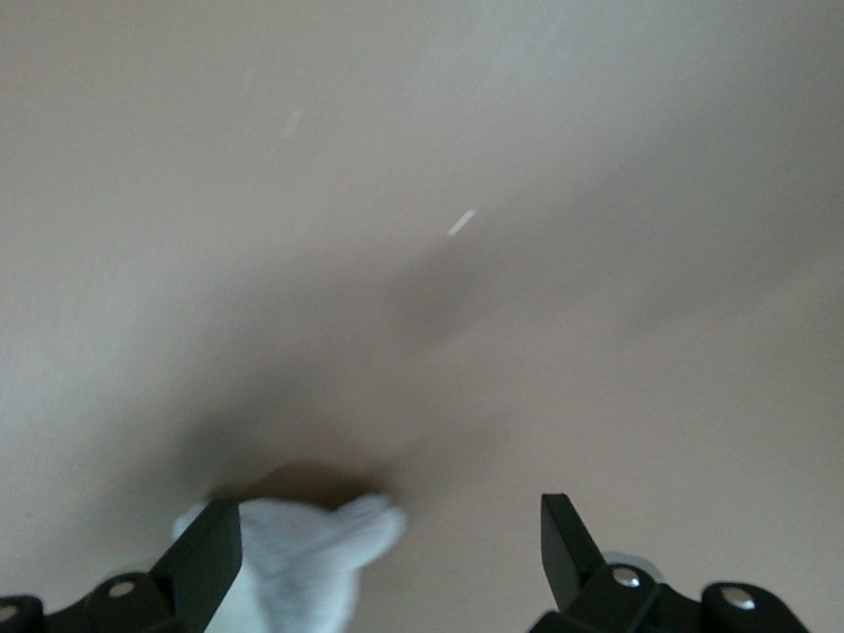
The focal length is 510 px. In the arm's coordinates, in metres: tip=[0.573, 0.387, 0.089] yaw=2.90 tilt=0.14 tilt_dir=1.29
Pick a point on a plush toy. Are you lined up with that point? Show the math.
Plush toy: pixel (306, 553)
Where the gripper would land: (402, 393)
Error right in the image ~ -0.049 m
Error up in the image ~ -0.078 m
Image right, in the arm's axes = (cos(yaw), sin(yaw)) = (cos(2.90), sin(2.90)) = (-0.971, 0.239)
Image up, in the arm's axes = (-sin(yaw), cos(yaw)) = (-0.239, -0.971)
Move = error right * image right + error up * image up = -0.049 * (-0.971, 0.239) + (-0.078) * (-0.239, -0.971) = (0.066, 0.064) m
Goal = tip + move = (0.573, 0.387) + (0.066, 0.064) = (0.639, 0.451) m
Length of the move = sqrt(0.066**2 + 0.064**2) = 0.092 m
Lined up (within 0.02 m)? 0.092 >= 0.02, so no
